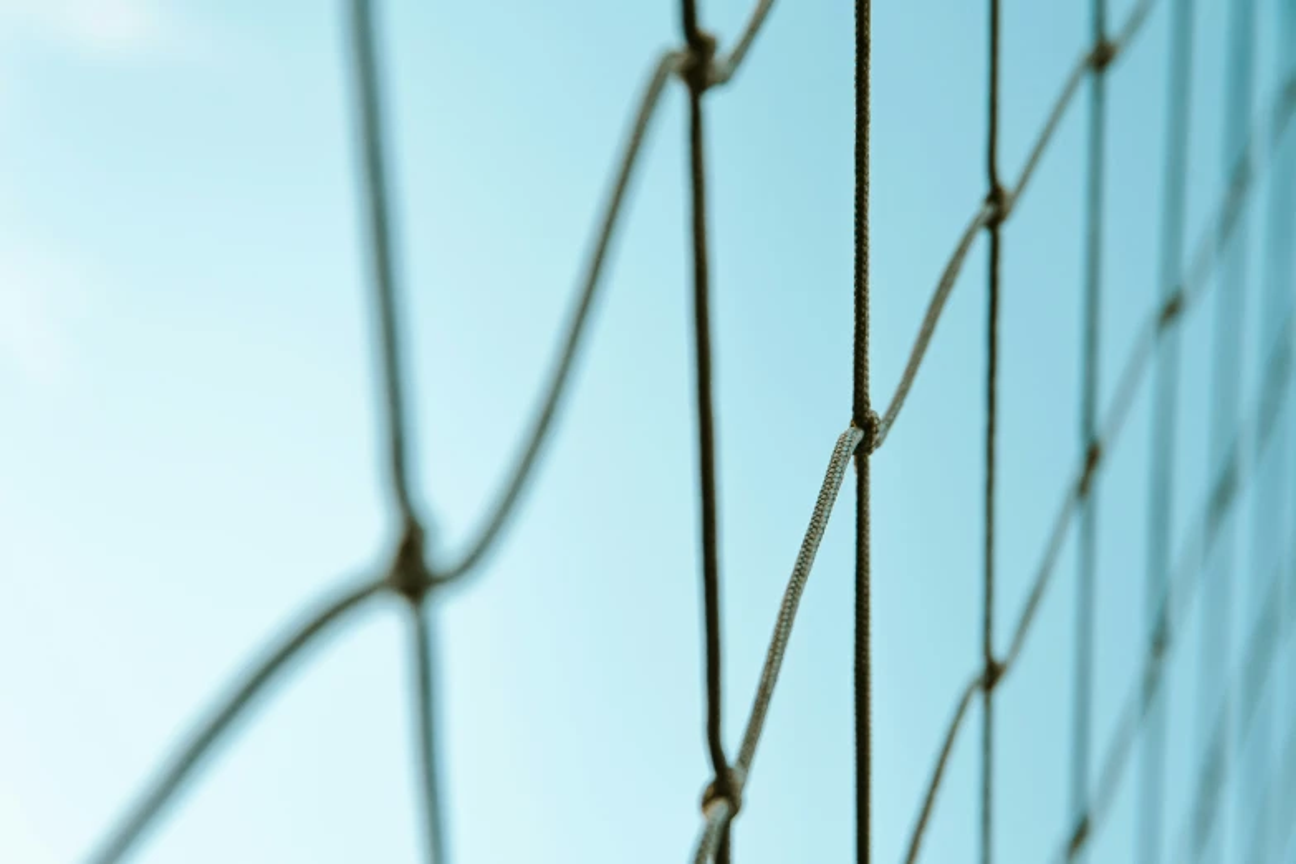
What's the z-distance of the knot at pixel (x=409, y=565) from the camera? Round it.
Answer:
around 13 inches
